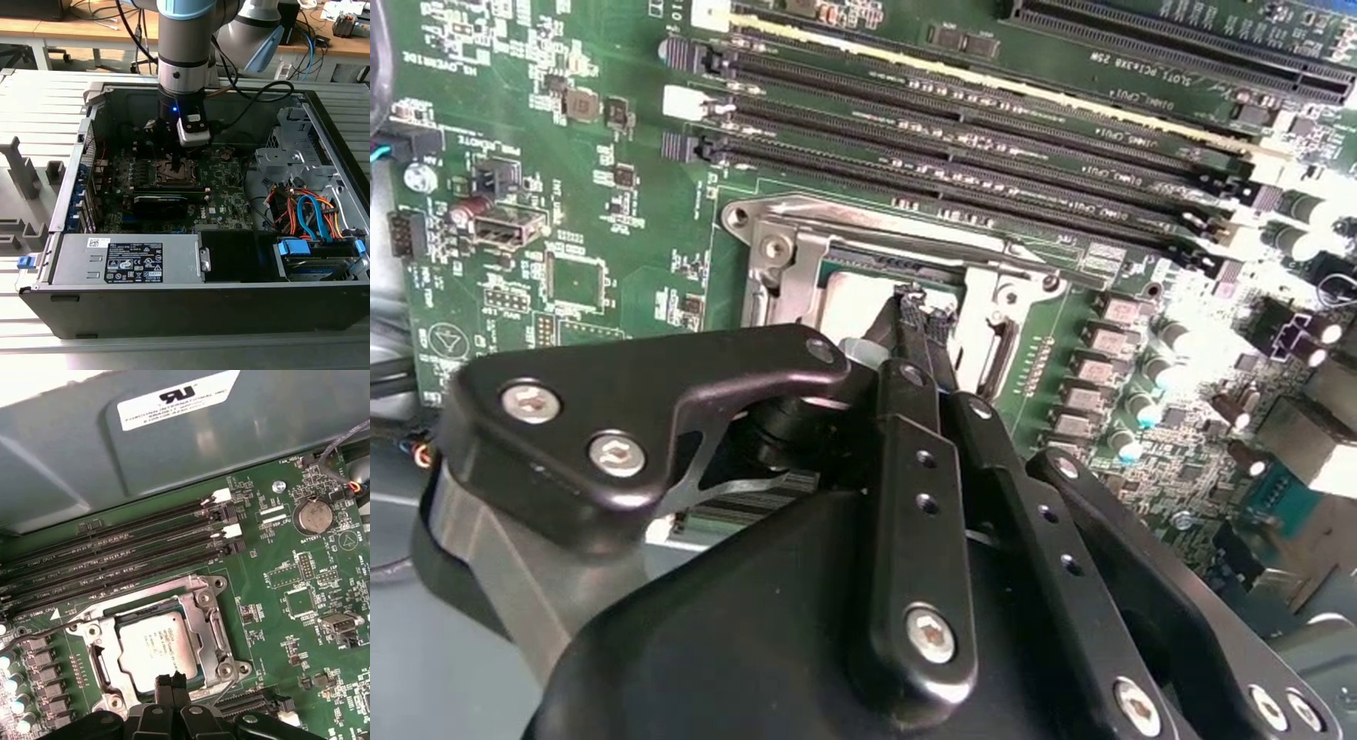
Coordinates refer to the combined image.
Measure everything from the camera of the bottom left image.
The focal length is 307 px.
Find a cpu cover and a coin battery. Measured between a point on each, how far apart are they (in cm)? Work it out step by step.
Cpu cover: at (209, 628), depth ≈ 18.2 cm
Coin battery: at (310, 513), depth ≈ 18.1 cm
Difference in the image plane ≈ 9.1 cm
Depth difference = 18.2 − 18.1 = 0.1 cm
Straight-line distance = √(difference in the image plane² + depth difference²) = √(9.1² + 0.1²) = 9.1 cm
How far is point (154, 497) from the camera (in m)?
0.186
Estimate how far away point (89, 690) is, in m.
0.190
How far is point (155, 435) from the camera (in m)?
0.096
